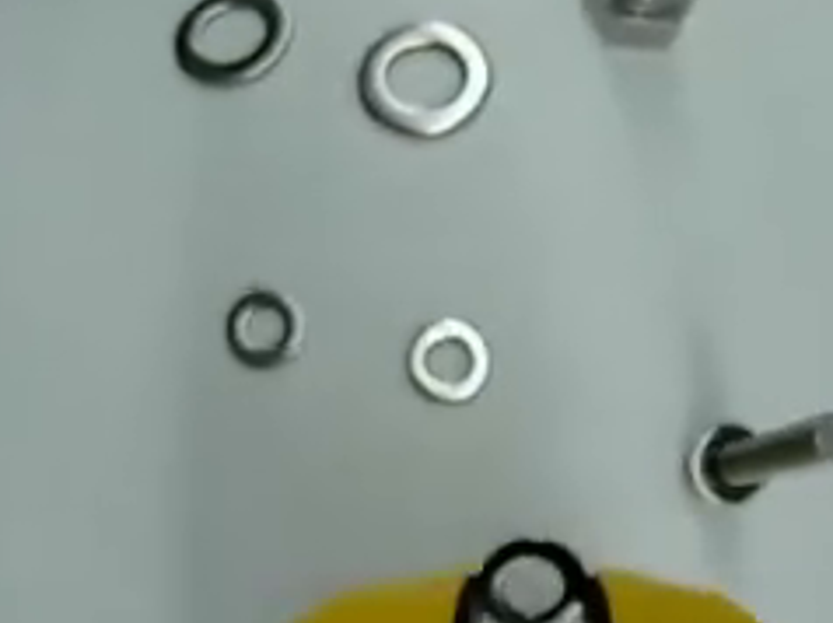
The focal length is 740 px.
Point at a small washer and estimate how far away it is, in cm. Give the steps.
Position in the image: (418, 120)
Edge pixels: (362, 80), (488, 80)
Size in pixels = 488 − 362 = 126 px
Physical size ≈ 3.5 cm
Distance = focal length × physical size / size in pixels = 740 × 3.5 / 126 = 20.6 cm
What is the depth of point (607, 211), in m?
0.189
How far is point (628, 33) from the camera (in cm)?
20.9
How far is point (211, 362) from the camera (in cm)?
16.9
